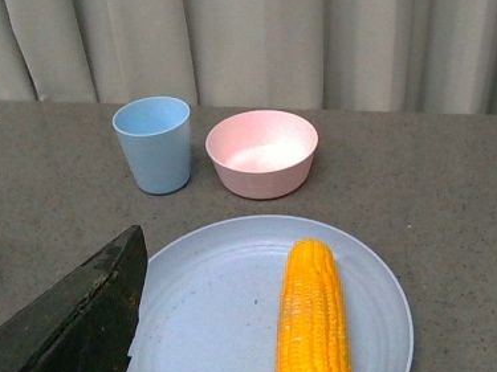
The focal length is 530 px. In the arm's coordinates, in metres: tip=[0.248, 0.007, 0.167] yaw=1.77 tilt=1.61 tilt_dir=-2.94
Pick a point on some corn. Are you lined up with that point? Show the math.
Corn: at (312, 331)
Spot straight below the gripper: below the image
Gap right in the image: about -0.013 m
Gap up in the image: about 0.168 m
Image right, in the arm's axes = (cos(yaw), sin(yaw)) = (cos(1.77), sin(1.77)) = (-0.198, 0.980)
Image up, in the arm's axes = (-sin(yaw), cos(yaw)) = (-0.980, -0.198)
Move = gap right * image right + gap up * image up = -0.013 * (-0.198, 0.980) + 0.168 * (-0.980, -0.198) = (-0.162, -0.046) m
Goal = tip + move = (0.248, 0.007) + (-0.162, -0.046) = (0.086, -0.039) m
Distance to move = sqrt((-0.162)^2 + (-0.046)^2) = 0.168 m
Lined up (within 0.02 m)? 0.168 >= 0.02, so no
